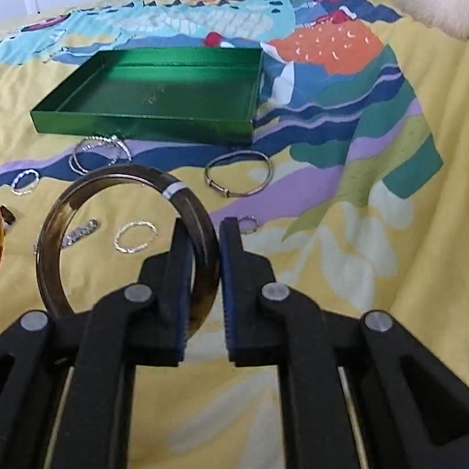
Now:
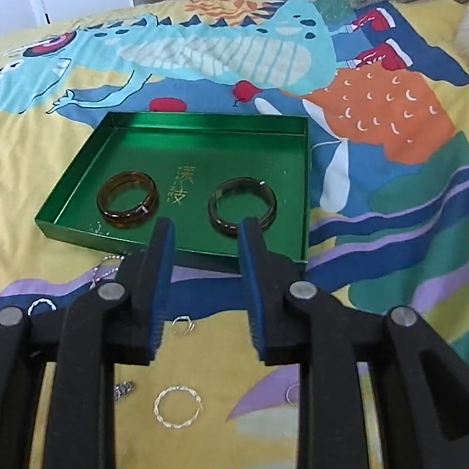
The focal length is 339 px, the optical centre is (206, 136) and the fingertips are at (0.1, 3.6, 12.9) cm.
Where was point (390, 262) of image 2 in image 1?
[327, 134]
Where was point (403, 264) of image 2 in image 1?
[340, 137]
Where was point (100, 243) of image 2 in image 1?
[83, 127]
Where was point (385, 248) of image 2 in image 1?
[323, 125]
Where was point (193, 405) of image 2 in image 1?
[149, 233]
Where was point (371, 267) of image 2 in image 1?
[311, 137]
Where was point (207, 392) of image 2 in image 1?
[162, 223]
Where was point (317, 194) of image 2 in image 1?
[266, 96]
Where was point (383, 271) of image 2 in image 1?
[322, 140]
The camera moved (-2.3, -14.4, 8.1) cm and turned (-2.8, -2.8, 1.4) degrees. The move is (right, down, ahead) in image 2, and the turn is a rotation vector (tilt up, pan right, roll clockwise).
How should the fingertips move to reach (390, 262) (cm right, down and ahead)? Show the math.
Same point in image 1: (327, 134)
Lens distortion: too large to triangulate
Estimated depth ~ 27.3 cm
Right of the camera ~ 17.6 cm
Down from the camera ~ 12.0 cm
From the fingertips = (right, down, depth) - fingertips = (17.6, 12.0, 27.3) - (0.1, 3.6, 12.9) = (17.5, 8.4, 14.4) cm
Between the fingers? no
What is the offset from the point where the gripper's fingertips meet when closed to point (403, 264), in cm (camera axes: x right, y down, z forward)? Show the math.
Same point in image 1: (340, 137)
Lens distortion: too large to triangulate
Estimated depth ~ 26.6 cm
Right of the camera ~ 18.8 cm
Down from the camera ~ 12.2 cm
From the fingertips = (right, down, depth) - fingertips = (18.8, 12.2, 26.6) - (0.1, 3.6, 12.9) = (18.7, 8.6, 13.7) cm
Between the fingers? no
